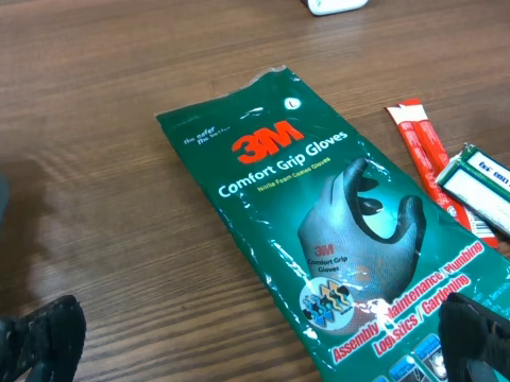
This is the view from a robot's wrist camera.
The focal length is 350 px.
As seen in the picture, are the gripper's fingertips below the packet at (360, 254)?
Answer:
yes
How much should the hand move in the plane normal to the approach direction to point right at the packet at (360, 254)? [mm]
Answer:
61 right and 58 down
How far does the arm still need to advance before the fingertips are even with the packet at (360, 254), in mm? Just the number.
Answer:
107
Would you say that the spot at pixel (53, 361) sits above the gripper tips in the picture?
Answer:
no
